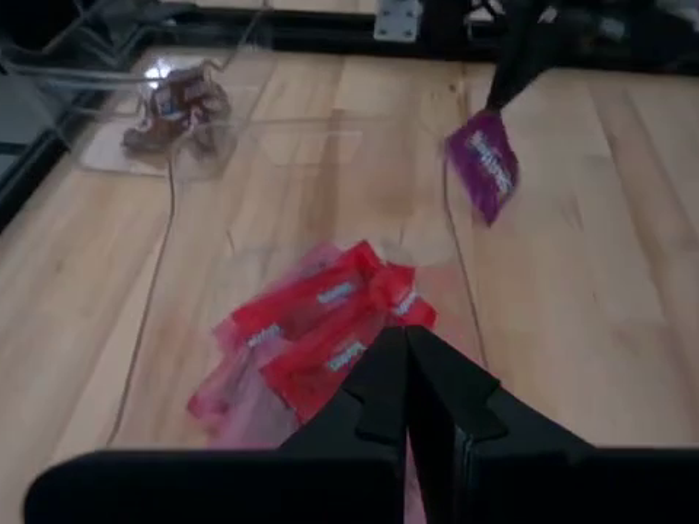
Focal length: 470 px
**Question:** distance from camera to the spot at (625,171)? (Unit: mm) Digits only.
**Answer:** 436

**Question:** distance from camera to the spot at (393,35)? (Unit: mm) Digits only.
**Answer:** 560

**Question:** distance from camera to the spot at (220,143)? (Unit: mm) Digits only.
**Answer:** 459

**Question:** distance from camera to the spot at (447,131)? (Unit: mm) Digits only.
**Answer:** 475

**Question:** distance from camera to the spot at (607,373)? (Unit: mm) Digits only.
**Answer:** 305

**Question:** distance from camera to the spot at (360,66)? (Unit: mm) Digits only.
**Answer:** 553

